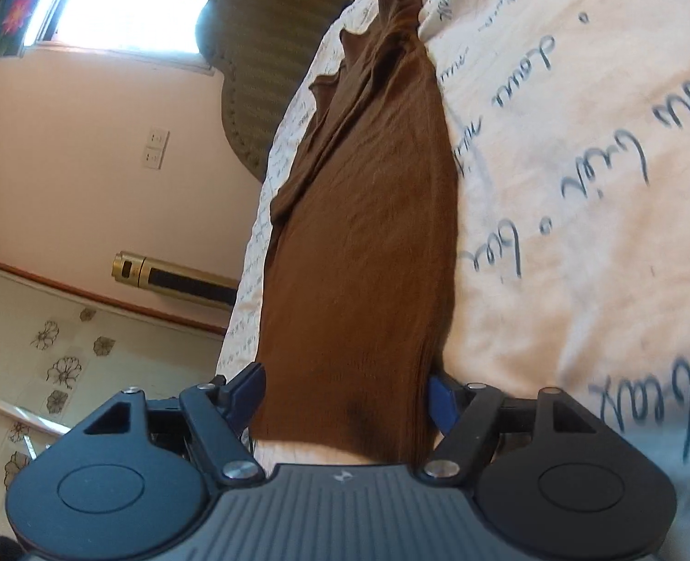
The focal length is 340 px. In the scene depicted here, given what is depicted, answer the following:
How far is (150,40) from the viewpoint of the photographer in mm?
1026

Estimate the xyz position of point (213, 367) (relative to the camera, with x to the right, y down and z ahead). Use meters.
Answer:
(-0.566, 0.371, 1.368)

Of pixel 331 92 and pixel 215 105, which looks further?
pixel 215 105

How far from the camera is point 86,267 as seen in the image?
1304mm

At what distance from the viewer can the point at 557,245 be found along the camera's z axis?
3.93 inches

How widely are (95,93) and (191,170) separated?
0.620 metres

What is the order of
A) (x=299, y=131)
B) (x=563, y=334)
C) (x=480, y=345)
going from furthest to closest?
(x=299, y=131) → (x=480, y=345) → (x=563, y=334)

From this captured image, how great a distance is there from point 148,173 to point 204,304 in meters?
0.616

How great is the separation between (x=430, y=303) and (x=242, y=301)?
25.21 inches

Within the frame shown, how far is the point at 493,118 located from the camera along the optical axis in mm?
134

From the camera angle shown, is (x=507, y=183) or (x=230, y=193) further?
(x=230, y=193)

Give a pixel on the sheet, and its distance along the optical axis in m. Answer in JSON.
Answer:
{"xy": [575, 256], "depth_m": 0.091}

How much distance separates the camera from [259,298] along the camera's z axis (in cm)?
59.8

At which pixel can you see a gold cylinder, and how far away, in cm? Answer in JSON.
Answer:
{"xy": [172, 277], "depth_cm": 122.0}

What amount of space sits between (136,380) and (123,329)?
33.2 centimetres

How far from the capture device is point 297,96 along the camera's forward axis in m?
0.789

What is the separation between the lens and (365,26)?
0.441 meters

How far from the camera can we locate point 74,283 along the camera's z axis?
4.302 feet

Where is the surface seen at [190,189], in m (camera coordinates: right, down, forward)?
(-0.644, -0.382, 1.298)
